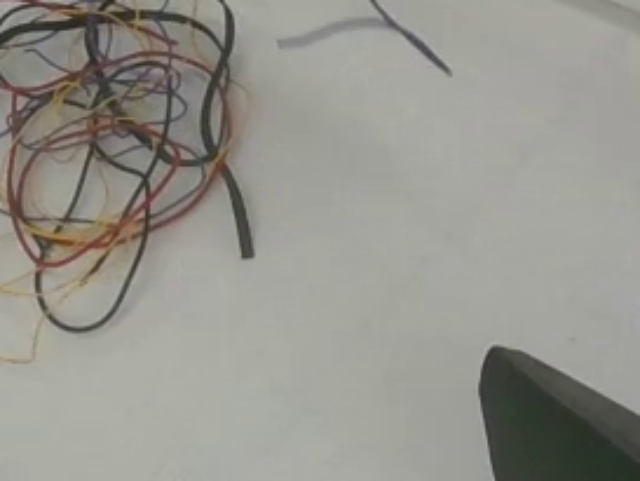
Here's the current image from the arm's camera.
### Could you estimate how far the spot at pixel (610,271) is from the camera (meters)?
0.502

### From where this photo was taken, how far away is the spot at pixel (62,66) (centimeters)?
61.5

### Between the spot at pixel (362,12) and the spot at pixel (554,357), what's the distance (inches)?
10.2

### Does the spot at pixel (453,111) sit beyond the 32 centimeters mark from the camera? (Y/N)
Y.

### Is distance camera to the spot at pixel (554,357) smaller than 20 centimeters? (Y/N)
N.

